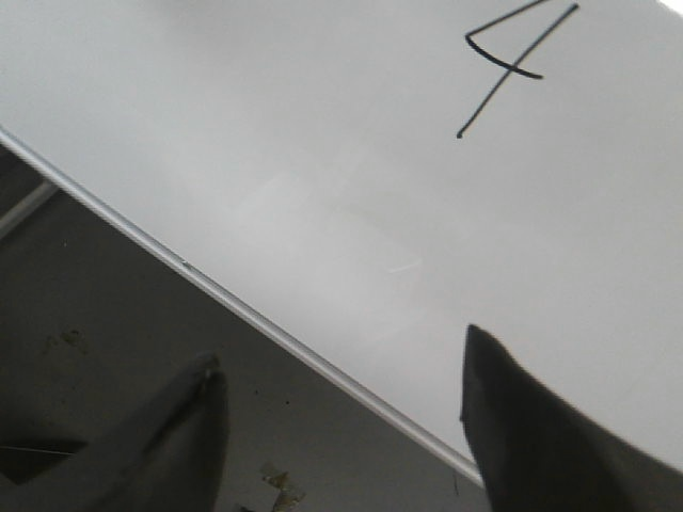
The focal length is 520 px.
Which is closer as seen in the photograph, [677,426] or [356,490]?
[677,426]

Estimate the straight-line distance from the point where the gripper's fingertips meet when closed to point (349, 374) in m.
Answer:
0.355

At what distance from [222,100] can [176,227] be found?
0.445 feet

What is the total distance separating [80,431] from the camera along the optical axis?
3.442ft

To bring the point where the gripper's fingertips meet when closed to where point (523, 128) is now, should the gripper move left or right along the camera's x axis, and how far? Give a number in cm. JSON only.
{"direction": "right", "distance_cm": 11.2}

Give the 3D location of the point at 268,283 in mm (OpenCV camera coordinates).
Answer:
(-62, 35, 463)

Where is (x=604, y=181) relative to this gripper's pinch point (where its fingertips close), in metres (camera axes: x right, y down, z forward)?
(0.157, -0.069, 0.203)

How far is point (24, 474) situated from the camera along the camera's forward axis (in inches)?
34.13

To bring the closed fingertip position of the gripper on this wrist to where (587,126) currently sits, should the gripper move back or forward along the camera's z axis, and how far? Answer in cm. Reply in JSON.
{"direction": "forward", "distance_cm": 19.6}

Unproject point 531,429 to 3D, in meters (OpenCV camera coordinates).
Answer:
(0.030, 0.029, 0.082)

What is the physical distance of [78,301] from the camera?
1157 mm

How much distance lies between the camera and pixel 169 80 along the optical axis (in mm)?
423

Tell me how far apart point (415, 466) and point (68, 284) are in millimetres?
840

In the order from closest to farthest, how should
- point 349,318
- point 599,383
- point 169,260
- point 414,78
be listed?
point 414,78 → point 599,383 → point 349,318 → point 169,260

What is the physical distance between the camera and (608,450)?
7.3cm

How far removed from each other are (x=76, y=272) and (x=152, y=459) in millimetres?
1238

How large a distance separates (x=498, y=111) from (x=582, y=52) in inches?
2.14

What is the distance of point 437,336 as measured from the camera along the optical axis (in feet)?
1.338

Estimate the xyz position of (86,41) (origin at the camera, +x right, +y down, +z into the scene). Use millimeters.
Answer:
(-210, -170, 444)

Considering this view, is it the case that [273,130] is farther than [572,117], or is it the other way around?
[273,130]

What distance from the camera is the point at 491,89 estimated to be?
327 millimetres

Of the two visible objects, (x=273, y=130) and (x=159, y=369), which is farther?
(x=159, y=369)

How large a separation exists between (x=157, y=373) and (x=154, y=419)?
3.655 ft

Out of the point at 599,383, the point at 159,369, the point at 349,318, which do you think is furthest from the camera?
the point at 159,369

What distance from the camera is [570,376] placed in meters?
0.374

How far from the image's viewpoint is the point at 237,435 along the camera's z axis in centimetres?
107.5

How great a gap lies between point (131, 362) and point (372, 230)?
2.932 ft
